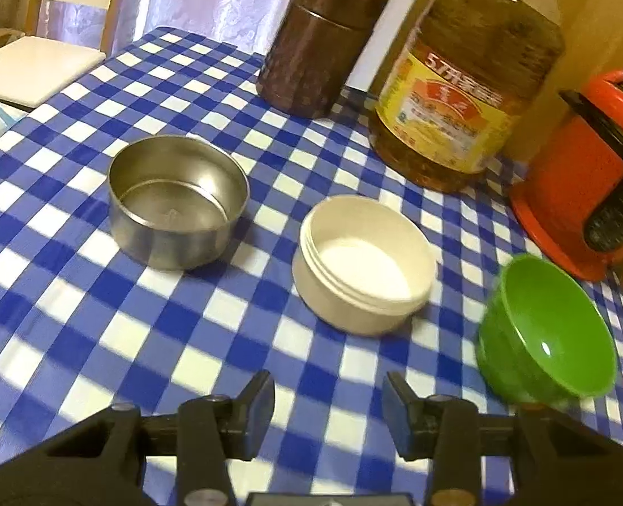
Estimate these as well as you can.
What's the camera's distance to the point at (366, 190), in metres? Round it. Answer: 0.47 m
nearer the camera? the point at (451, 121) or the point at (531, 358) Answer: the point at (531, 358)
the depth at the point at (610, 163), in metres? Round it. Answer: 0.41 m
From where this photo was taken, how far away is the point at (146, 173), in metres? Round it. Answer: 0.34 m
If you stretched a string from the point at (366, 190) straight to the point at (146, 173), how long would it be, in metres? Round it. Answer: 0.24 m
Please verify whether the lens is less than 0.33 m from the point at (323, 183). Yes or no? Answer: no
